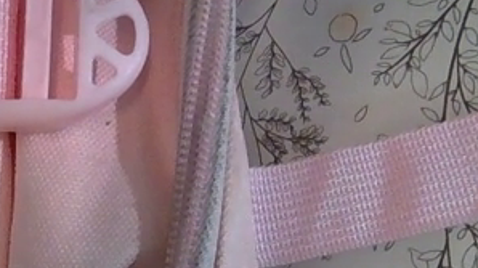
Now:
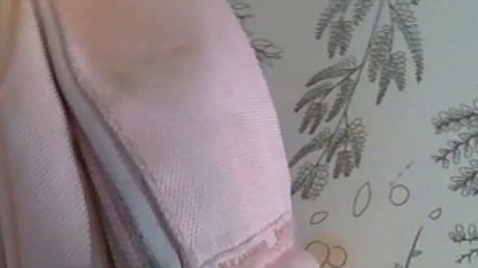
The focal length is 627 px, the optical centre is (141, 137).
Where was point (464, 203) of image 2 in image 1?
out of view
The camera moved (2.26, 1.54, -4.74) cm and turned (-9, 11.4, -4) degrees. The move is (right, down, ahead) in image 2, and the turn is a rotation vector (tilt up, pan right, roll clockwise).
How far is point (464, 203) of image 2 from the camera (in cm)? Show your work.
Match in image 1: out of view, so can't triangulate
Depth by eye ≈ 18.9 cm
